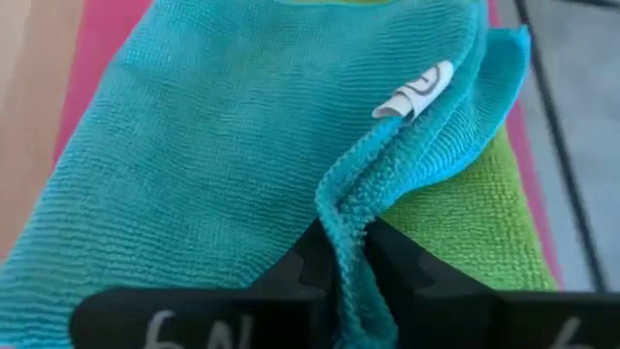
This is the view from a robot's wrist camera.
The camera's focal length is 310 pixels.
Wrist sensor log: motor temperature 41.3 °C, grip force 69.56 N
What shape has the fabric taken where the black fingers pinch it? A narrow, bunched-up fold
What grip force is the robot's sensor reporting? 69.56 N
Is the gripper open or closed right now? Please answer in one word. Closed
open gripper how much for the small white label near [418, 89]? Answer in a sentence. I'd put it at 1.0 cm.
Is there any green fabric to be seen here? Yes, there's some green fabric.
